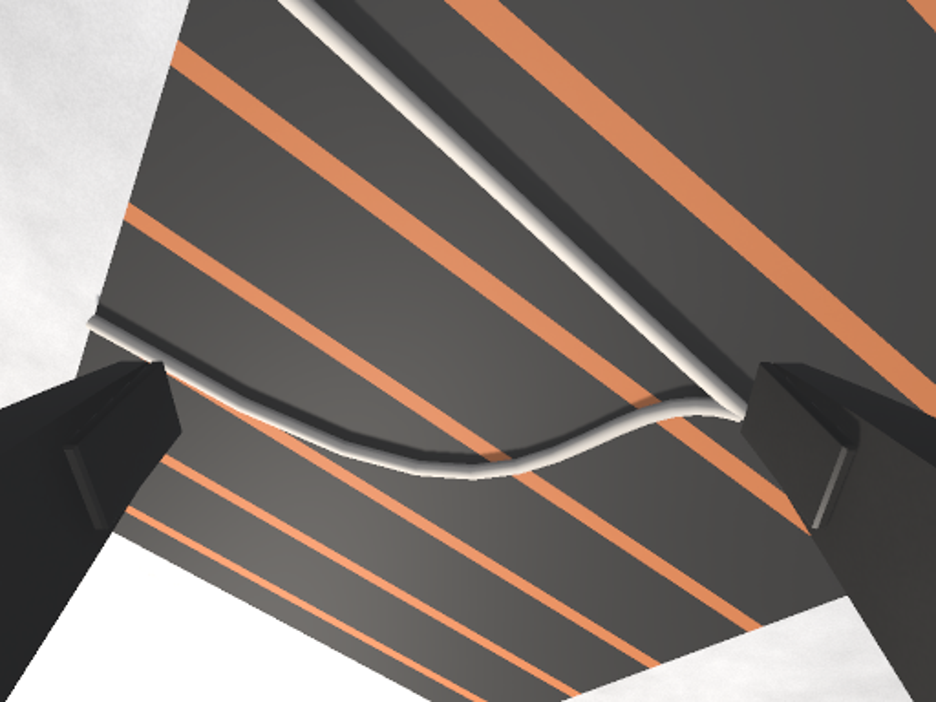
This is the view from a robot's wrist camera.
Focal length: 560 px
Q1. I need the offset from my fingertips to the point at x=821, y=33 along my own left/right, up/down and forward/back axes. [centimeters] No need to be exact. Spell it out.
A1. right seven centimetres, then up six centimetres, then forward three centimetres

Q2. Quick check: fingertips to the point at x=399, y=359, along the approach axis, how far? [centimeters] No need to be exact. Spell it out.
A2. six centimetres

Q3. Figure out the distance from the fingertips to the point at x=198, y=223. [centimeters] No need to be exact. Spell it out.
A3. ten centimetres

